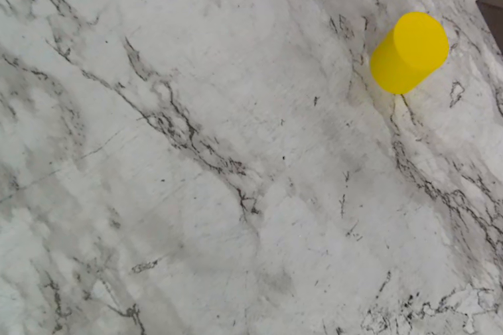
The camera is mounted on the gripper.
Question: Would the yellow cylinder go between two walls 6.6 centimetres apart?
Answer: Yes.

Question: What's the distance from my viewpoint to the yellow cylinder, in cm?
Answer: 22 centimetres.

